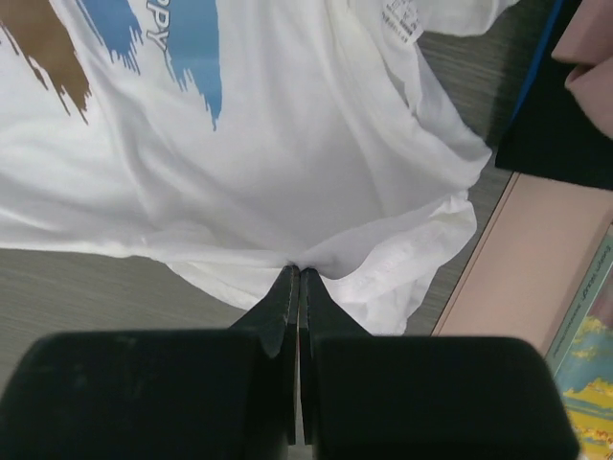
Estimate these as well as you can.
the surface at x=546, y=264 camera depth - 24.6 cm
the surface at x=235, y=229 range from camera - 24.8 cm
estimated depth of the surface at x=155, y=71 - 21.3 cm
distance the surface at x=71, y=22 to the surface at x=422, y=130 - 20.3 cm
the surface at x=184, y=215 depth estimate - 24.6 cm
